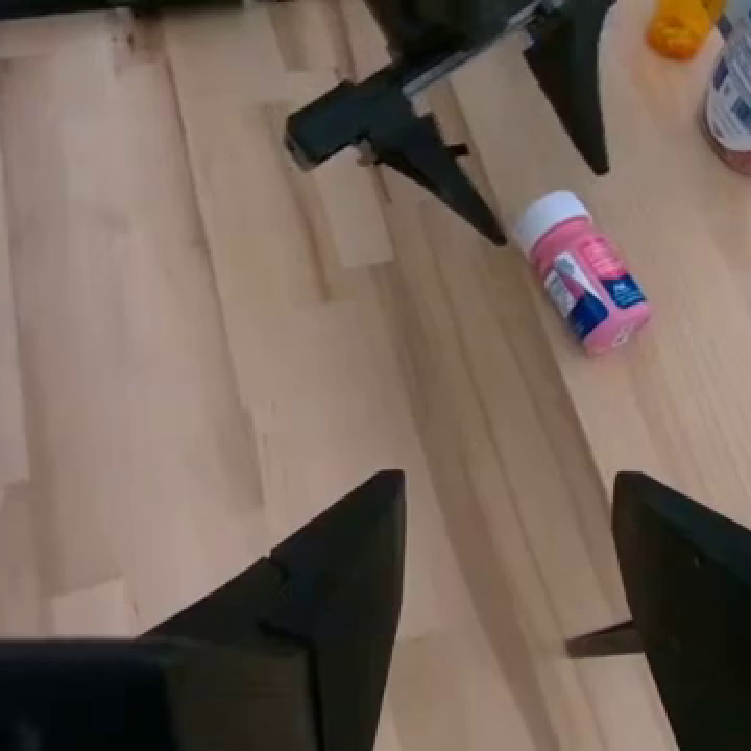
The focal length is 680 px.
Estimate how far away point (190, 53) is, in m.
0.581
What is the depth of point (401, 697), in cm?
41.1
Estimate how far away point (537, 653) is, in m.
0.430
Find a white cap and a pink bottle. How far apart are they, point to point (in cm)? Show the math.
White cap: at (558, 207), depth ≈ 33.6 cm
Pink bottle: at (595, 293), depth ≈ 32.3 cm
Gap in the image plane ≈ 4.7 cm
Depth gap = 33.6 − 32.3 = 1.3 cm
Total distance = √(gap in the image plane² + depth gap²) = √(4.7² + 1.3²) = 4.9 cm
